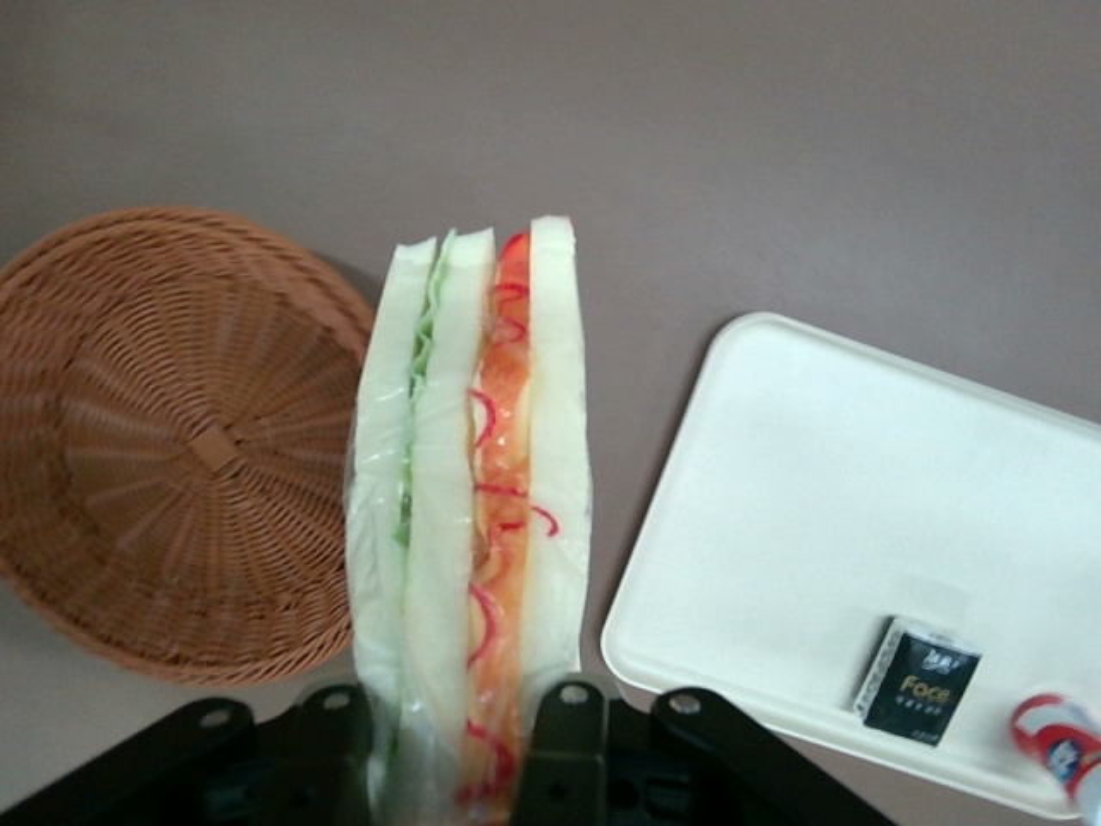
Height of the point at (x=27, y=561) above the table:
45 millimeters.
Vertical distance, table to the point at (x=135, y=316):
17 millimeters.
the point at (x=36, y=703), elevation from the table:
0 millimeters.
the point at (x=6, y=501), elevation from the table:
42 millimeters.
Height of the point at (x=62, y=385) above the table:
17 millimeters.
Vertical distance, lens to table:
426 millimeters.
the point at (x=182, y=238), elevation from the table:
50 millimeters.
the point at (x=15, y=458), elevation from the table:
33 millimeters.
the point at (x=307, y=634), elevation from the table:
41 millimeters.
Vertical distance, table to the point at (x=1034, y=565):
0 millimeters.
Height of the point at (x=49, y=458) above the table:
19 millimeters.
